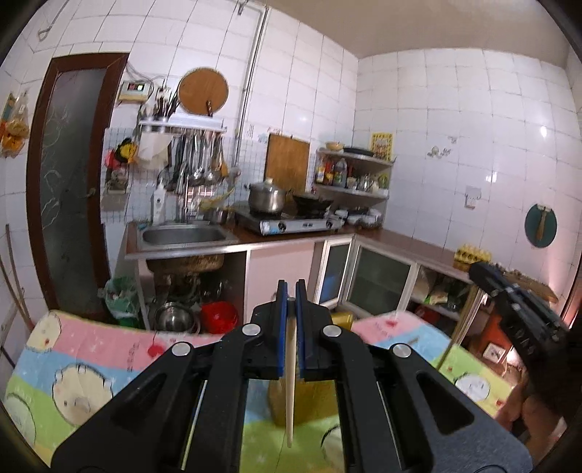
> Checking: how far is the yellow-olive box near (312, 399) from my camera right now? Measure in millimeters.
About 240 mm.
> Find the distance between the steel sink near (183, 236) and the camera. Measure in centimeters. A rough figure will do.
It's 109 cm away.
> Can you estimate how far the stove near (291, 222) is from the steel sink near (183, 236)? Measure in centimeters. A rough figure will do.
Somewhere around 64 cm.
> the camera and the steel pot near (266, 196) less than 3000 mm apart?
Yes
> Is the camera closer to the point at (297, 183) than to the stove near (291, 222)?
No
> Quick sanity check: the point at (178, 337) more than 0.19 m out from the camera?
Yes
